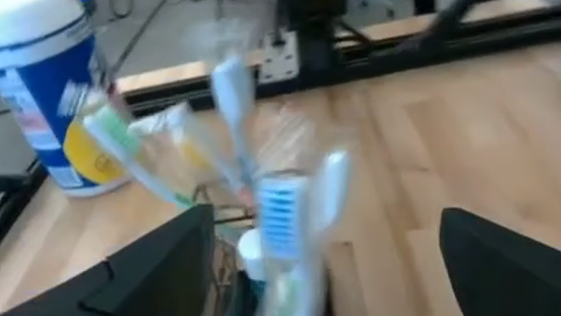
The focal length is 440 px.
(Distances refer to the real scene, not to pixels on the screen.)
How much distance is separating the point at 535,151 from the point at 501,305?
0.386m

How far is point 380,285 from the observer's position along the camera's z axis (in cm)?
32.1

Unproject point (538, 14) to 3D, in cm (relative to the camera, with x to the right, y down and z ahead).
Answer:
(37.2, -20.7, 62.0)

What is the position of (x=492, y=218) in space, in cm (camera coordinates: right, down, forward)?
(17.0, 4.9, 35.1)

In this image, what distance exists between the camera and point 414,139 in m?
0.475

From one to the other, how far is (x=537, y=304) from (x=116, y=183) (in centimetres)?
50.7

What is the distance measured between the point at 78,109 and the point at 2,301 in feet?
0.640

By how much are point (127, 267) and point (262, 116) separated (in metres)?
0.537

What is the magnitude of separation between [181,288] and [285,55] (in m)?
0.614

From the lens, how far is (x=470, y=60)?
0.613 metres

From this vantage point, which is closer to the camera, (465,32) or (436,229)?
(436,229)

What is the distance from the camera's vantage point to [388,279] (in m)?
0.323

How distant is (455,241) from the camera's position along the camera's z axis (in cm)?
9.8

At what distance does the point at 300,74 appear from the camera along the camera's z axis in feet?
2.019

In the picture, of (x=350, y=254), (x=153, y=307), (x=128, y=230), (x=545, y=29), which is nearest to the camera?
(x=153, y=307)

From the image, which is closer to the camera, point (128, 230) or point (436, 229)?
point (436, 229)

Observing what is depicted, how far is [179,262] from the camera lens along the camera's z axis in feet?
0.269

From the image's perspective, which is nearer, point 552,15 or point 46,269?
point 46,269

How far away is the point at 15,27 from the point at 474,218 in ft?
1.467

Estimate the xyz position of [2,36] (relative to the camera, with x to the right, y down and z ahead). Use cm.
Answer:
(-26.0, -11.4, 41.0)

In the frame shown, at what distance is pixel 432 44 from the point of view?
61.9 centimetres

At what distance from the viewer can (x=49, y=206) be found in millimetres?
525

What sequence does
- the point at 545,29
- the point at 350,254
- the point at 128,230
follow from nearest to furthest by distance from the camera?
the point at 350,254 < the point at 128,230 < the point at 545,29
